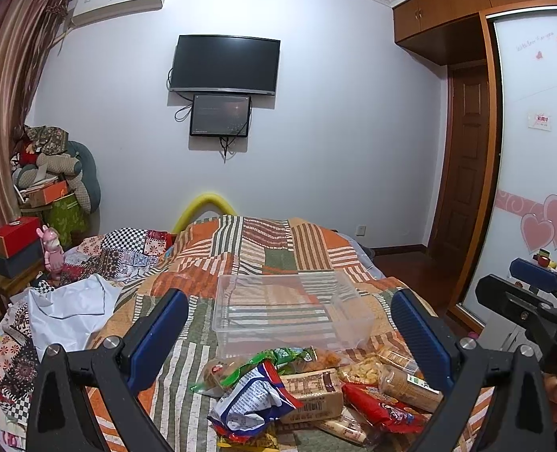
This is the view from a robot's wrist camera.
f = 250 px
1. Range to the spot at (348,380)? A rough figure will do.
around 28 centimetres
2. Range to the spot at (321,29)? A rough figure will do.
around 145 centimetres
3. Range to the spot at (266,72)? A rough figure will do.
around 145 centimetres
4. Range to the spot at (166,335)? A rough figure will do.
around 8 centimetres
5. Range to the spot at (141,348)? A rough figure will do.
around 7 centimetres
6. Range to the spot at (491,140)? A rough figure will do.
around 92 centimetres
